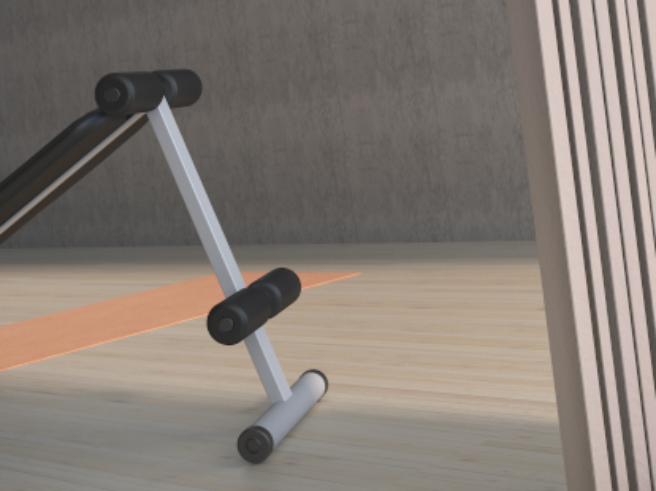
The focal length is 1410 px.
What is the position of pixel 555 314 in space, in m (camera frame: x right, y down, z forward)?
(0.21, 0.06, 1.33)

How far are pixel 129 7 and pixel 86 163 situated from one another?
12.7 feet

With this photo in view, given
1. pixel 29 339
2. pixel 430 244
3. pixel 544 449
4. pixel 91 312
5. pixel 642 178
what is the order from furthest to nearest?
1. pixel 430 244
2. pixel 91 312
3. pixel 29 339
4. pixel 544 449
5. pixel 642 178

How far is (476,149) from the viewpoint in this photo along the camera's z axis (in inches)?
212

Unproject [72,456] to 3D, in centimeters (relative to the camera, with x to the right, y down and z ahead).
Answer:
(-51, 42, 283)

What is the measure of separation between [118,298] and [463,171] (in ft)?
4.64

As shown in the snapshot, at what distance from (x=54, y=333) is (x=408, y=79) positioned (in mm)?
1870

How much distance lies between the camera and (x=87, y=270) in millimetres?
6139

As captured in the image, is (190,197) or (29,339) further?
(29,339)

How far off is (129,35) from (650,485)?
221 inches

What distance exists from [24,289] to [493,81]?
208 centimetres

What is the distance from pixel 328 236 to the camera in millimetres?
5996

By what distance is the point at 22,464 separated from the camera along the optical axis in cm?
281

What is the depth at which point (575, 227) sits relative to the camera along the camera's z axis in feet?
4.21

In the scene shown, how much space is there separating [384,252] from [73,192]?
2.32 metres

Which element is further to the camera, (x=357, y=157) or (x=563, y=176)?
(x=357, y=157)

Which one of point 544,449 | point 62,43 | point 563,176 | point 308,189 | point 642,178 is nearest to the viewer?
point 563,176

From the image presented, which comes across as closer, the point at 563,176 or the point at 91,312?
the point at 563,176

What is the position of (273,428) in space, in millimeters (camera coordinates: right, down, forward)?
(-103, 340, 2654)

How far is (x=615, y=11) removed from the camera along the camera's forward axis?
53.0 inches

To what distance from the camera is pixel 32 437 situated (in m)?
3.04

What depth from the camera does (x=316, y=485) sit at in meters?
2.44

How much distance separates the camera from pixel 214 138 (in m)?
6.39
